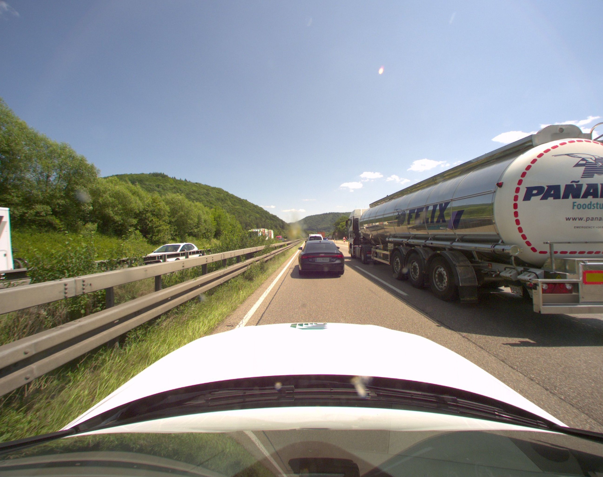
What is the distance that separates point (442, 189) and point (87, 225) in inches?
1341

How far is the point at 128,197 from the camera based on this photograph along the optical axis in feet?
99.4

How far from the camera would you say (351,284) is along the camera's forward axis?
282 inches

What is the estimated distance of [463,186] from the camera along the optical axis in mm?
4883

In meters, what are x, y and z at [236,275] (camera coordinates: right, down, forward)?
(-2.08, 1.14, 6.76)

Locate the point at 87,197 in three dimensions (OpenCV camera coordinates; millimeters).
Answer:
(-23984, -4251, 24784)

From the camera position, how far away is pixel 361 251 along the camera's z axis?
44.3ft

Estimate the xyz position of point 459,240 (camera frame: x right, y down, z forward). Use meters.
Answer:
(3.39, 0.08, 4.97)

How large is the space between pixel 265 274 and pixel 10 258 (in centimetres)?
917

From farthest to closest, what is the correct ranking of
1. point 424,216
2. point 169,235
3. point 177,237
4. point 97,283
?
point 177,237
point 169,235
point 424,216
point 97,283

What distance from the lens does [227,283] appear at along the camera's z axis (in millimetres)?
6244

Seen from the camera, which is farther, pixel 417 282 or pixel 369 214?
pixel 369 214

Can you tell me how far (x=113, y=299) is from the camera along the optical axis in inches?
118

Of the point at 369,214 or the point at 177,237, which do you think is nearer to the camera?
the point at 369,214

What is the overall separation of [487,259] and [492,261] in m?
0.97

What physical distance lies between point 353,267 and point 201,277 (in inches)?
294

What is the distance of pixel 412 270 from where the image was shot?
22.6 feet

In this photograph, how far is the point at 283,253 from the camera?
17.2 metres

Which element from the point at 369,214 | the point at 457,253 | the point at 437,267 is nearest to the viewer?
the point at 457,253

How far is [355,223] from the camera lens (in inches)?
618

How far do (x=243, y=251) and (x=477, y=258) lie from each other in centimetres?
693

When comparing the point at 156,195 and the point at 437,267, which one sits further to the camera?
the point at 156,195

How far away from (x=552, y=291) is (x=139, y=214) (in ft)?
147
